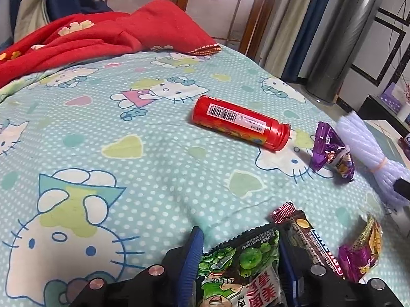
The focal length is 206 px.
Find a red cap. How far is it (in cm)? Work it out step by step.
Pixel: (280, 136)
Opposite edges: (268, 133), (288, 140)
Size in the image = sqrt((288 - 268)**2 + (140 - 133)**2) = 21 px
Actual size ~ 2.1 cm
Depth = focal length * actual size / size in the image = 206 * 2.1 / 21 = 20.6 cm
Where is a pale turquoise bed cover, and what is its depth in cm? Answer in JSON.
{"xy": [78, 158], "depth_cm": 13.3}
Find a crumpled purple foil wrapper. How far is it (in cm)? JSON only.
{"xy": [333, 152], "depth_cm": 19.5}
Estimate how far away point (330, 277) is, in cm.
6.9
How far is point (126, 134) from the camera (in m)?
0.165
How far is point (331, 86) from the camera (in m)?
1.939
